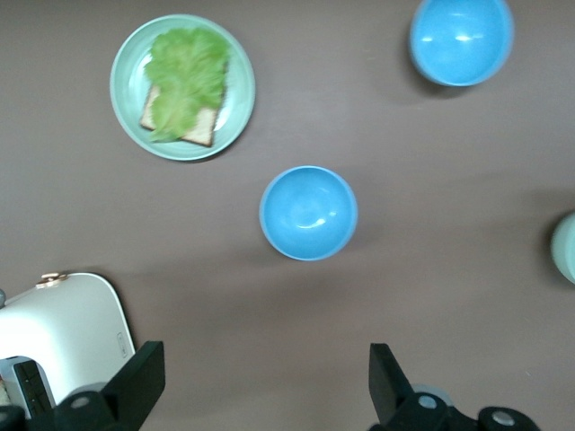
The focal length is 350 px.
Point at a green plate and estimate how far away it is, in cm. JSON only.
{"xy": [128, 81], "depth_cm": 49.4}
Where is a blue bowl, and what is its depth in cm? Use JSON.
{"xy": [308, 206], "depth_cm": 53.0}
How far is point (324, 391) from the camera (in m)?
0.582
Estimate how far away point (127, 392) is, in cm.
11.7
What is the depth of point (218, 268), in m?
0.550
